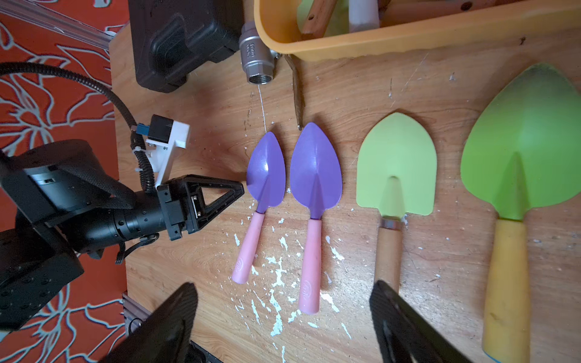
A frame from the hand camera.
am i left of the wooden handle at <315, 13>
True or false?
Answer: true
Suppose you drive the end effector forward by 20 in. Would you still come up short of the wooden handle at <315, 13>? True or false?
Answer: false
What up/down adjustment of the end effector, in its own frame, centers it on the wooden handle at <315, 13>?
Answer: up by 5.3 in
